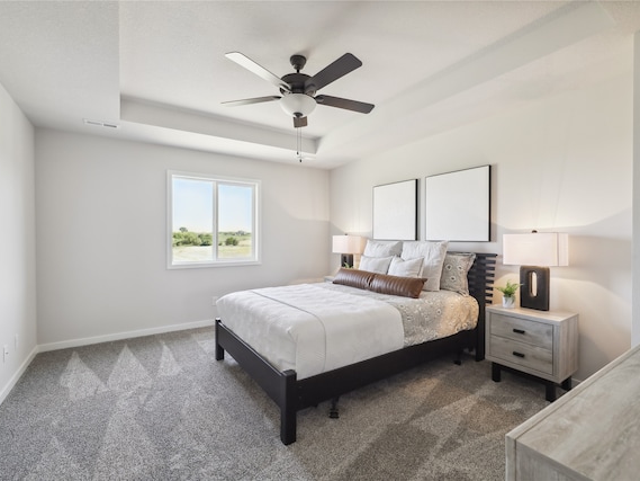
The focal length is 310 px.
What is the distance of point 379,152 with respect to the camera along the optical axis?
15.3 ft

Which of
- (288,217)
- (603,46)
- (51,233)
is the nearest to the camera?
(603,46)

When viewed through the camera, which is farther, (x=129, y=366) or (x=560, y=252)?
(x=129, y=366)

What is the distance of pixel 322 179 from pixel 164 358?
3.74 m

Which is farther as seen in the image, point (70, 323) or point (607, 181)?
point (70, 323)

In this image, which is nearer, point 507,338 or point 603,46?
point 603,46

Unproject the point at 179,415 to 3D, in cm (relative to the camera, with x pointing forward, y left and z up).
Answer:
(232, 103, -128)

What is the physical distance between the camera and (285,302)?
9.24 feet

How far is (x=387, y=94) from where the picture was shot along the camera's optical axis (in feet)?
10.8

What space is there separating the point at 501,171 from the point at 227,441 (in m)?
3.43

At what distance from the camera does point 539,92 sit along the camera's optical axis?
2731 mm

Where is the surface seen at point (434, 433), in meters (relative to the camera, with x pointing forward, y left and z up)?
(2.06, -0.76, -1.27)

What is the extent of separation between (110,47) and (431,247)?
330cm

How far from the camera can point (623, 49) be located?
2.10 meters

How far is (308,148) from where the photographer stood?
475 centimetres

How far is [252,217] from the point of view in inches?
202

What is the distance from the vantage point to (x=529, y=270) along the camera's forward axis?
2825 millimetres

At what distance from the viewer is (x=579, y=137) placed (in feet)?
8.85

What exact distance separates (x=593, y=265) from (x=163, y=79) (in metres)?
4.16

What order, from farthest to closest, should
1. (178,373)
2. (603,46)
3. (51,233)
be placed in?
1. (51,233)
2. (178,373)
3. (603,46)

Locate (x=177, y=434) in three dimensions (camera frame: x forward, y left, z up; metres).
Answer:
(2.10, 0.94, -1.28)

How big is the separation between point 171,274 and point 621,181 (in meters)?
4.95

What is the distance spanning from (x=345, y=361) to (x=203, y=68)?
8.93 ft
